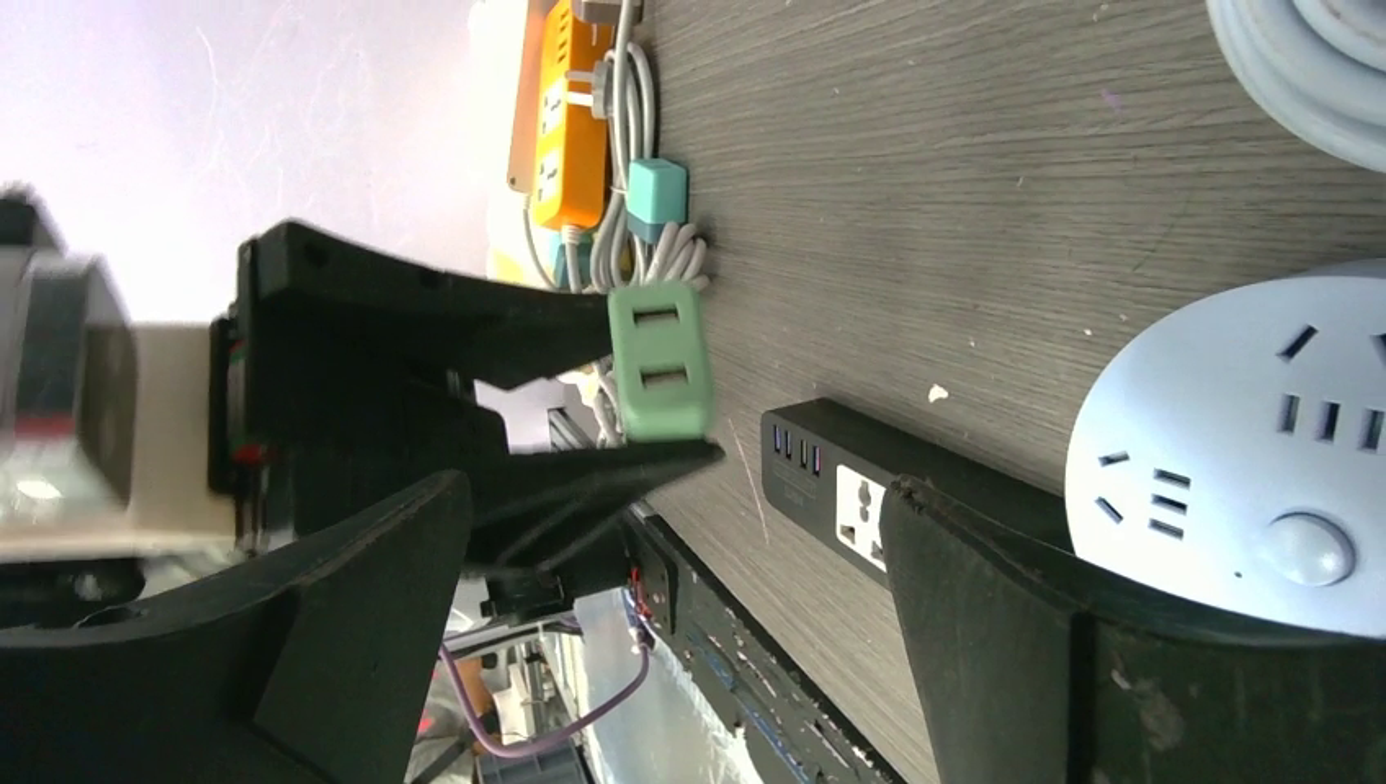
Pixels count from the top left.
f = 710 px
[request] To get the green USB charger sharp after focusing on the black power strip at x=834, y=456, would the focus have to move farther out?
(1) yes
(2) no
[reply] 2
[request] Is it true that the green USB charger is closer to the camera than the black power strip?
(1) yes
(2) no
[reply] 1
